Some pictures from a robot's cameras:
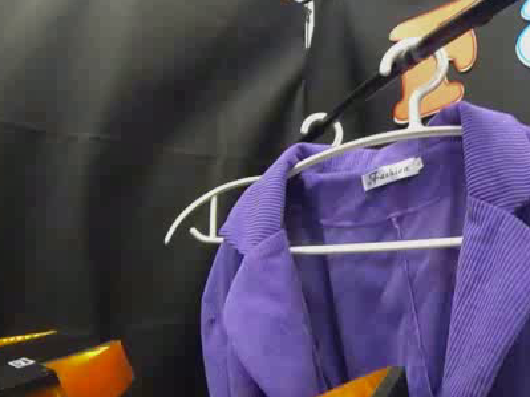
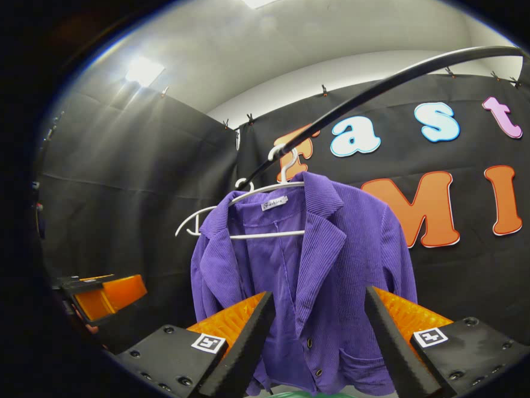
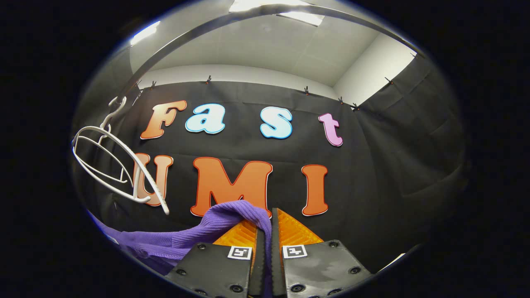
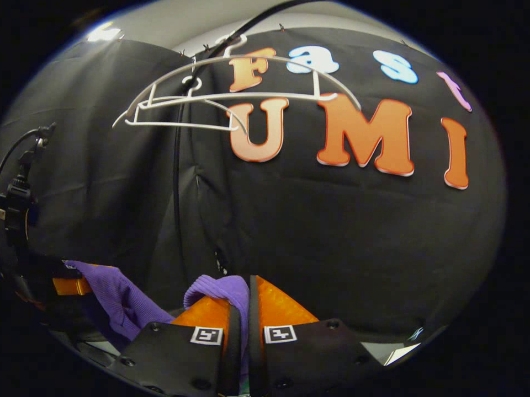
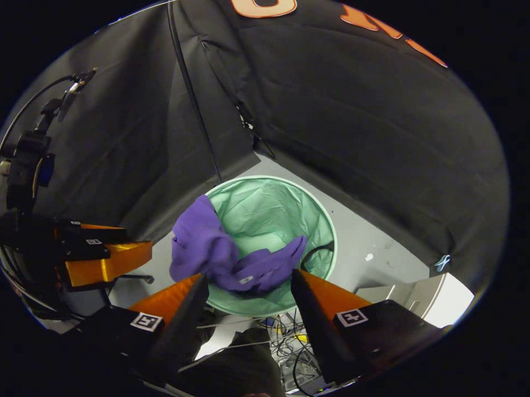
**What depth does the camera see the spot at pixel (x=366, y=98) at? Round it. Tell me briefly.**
I'd estimate 46 centimetres.

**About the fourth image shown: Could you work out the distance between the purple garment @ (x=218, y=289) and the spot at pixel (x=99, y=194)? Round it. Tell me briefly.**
It's about 82 centimetres.

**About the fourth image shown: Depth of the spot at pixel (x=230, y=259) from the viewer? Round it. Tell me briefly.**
Somewhere near 105 centimetres.

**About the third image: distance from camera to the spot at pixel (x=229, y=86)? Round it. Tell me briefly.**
Maybe 84 centimetres.

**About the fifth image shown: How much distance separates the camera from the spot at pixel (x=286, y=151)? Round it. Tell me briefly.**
The depth is 100 centimetres.

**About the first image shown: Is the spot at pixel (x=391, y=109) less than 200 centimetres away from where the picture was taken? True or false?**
True.

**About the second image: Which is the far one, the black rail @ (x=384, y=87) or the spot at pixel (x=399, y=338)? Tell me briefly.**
The more distant is the black rail @ (x=384, y=87).

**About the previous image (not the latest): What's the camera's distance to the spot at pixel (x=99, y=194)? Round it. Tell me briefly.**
52 centimetres from the camera.

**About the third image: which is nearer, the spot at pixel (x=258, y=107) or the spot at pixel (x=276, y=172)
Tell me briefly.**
Pretty sure it's the spot at pixel (x=276, y=172).

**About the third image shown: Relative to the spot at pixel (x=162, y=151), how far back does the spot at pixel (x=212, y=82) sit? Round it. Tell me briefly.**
The spot at pixel (x=212, y=82) is 29 centimetres farther back.

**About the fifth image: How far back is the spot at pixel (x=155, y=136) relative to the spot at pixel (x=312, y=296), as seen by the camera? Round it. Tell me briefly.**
56 centimetres, approximately.

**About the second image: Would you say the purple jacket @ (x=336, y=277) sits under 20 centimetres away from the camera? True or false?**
False.

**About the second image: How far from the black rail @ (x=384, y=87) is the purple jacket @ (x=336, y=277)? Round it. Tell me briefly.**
The distance is about 34 centimetres.

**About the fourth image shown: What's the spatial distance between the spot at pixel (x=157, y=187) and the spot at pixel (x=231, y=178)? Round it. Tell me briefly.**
39 centimetres or so.

